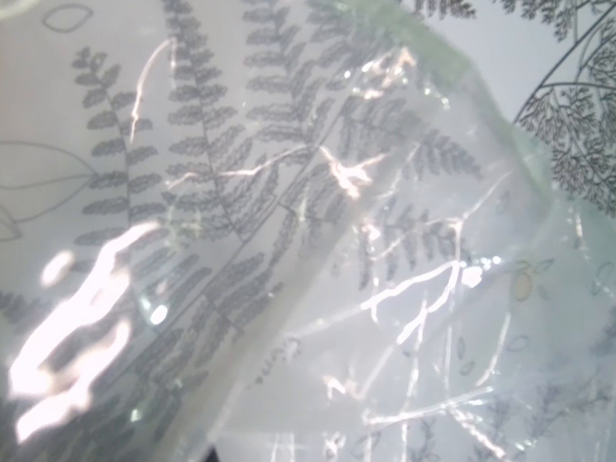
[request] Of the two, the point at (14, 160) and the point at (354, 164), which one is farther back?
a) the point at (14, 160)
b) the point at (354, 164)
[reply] b
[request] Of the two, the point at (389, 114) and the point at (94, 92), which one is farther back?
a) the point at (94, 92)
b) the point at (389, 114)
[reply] b
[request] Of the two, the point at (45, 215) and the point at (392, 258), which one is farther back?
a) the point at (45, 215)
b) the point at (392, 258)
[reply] b
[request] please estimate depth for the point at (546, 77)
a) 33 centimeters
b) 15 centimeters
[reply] b
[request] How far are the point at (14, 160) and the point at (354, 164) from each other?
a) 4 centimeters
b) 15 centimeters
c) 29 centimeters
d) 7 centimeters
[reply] d
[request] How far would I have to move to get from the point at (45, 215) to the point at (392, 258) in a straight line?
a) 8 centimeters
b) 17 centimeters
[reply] a
